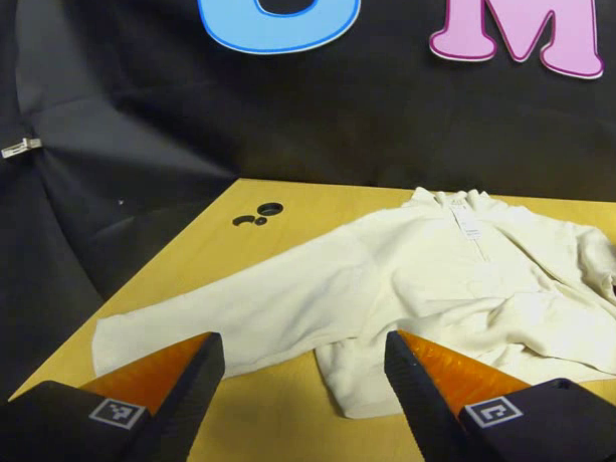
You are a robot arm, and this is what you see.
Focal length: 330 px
Estimate the depth separation of the surface at (x=491, y=132) relative to the surface at (x=243, y=304). I need it in meters.
=> 0.083
What's the range from the camera to the surface at (x=186, y=273) in meters?
=> 0.487
Estimate how far from the lens the surface at (x=62, y=35) is. I need it in meters.
=> 0.435
Estimate the distance that separates the surface at (x=359, y=276) and the surface at (x=62, y=35). I need it in meters.
=> 0.846
